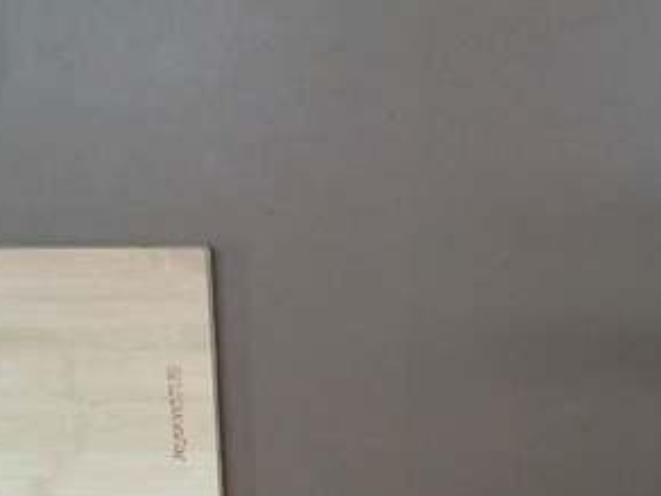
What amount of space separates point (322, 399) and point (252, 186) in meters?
0.159

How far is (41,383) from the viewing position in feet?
2.056

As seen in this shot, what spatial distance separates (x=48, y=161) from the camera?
2.013ft

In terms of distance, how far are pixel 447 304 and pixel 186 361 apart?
18.5 centimetres

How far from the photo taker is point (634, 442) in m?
0.613

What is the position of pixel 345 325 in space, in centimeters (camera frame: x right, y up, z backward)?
(1.1, -5.4, -61.7)

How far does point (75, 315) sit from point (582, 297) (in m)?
0.351

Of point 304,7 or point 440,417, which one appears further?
point 440,417

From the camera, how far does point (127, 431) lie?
0.628 m

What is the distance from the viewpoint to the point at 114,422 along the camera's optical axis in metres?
0.628

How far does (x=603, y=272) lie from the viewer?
59.7 cm

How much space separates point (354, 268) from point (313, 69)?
5.40 inches

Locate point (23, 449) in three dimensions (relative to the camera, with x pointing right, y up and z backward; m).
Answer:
(-0.218, -0.144, -0.636)

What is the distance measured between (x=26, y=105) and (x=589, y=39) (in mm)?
379

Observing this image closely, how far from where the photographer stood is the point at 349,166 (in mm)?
599

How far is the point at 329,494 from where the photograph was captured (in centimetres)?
63.8

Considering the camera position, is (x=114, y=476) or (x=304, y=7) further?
(x=114, y=476)

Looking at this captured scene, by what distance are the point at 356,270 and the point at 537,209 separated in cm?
13.1

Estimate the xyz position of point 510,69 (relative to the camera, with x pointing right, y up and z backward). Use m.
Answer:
(0.120, 0.118, -0.580)

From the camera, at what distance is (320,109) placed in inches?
23.39
